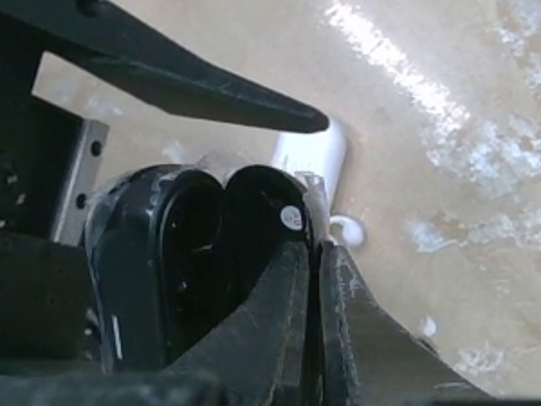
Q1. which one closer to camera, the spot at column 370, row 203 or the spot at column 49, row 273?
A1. spot at column 49, row 273

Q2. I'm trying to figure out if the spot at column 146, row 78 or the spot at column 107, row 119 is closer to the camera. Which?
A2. spot at column 146, row 78

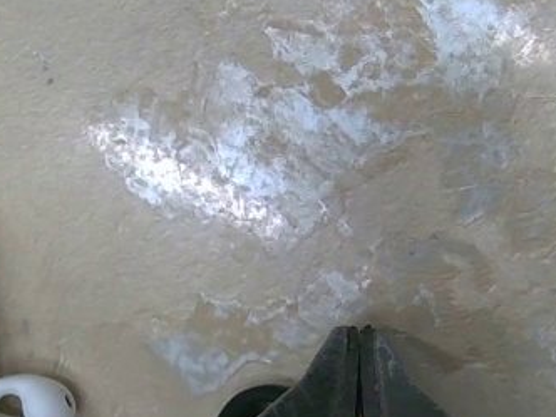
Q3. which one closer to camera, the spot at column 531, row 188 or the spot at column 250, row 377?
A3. spot at column 531, row 188

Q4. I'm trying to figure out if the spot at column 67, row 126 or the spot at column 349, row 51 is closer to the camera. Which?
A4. spot at column 349, row 51

